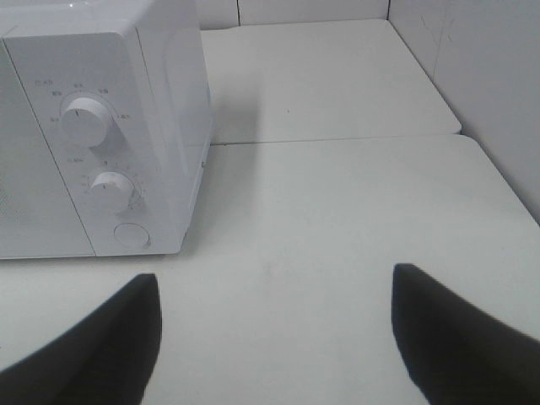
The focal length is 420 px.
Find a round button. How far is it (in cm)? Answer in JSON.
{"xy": [87, 120], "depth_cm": 34.4}
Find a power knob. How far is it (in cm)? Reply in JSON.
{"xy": [111, 190], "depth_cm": 38.7}
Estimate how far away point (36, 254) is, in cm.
46.5
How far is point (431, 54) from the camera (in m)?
0.820
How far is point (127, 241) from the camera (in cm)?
45.0
